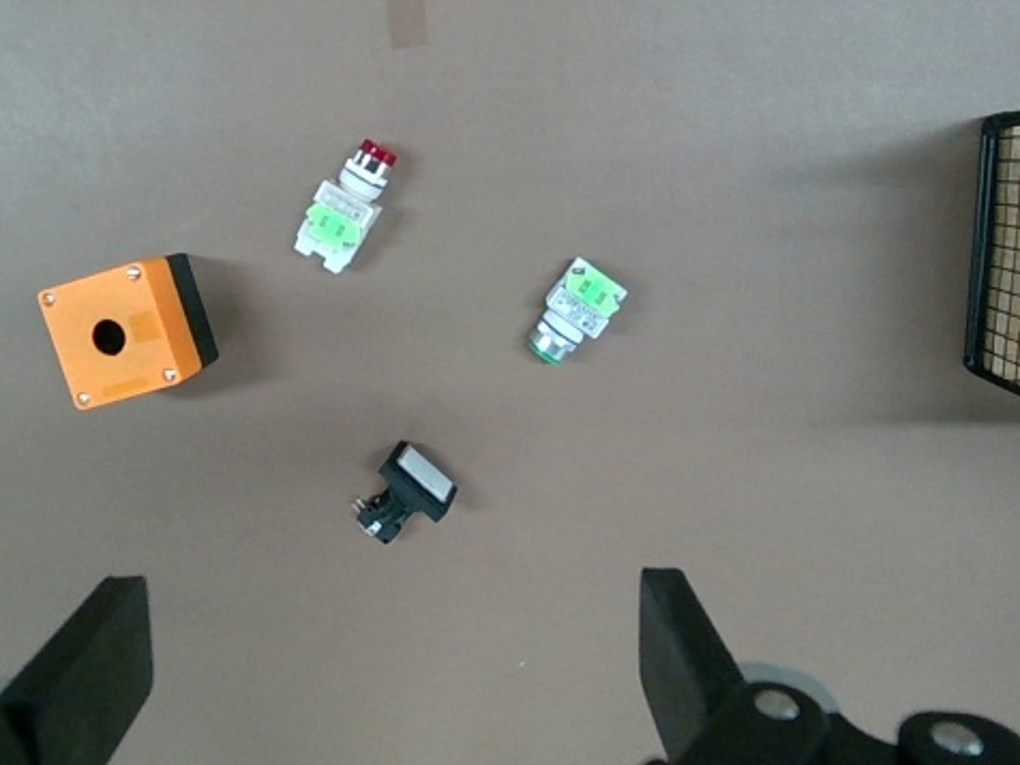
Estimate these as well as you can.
**Set the gripper width for the box near column 127, row 333: how wide is it? (in centimetres) No need to be exact. Answer in a sentence.**
Side to side, the width of the box near column 127, row 333 is about 9 cm.

**The box near column 127, row 333 is how far from the camera? (in centimetres) No need to be exact. Answer in a sentence.**
The distance from the camera to the box near column 127, row 333 is 49 cm.

**Please give distance of the box near column 127, row 333 from the red button near column 343, row 208. (in centimetres) No need to be exact. Answer in a sentence.**
Between the box near column 127, row 333 and the red button near column 343, row 208, the distance is 15 cm.

